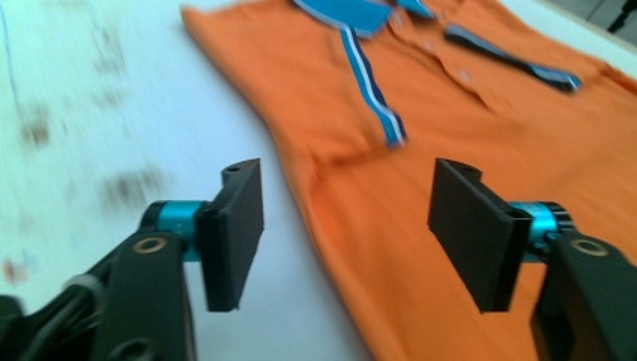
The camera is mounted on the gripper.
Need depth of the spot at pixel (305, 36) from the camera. 30.9cm
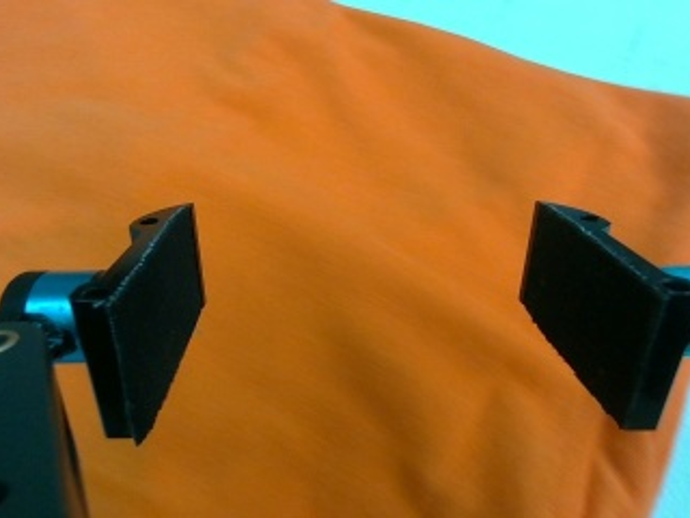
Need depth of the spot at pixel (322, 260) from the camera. 18.2cm
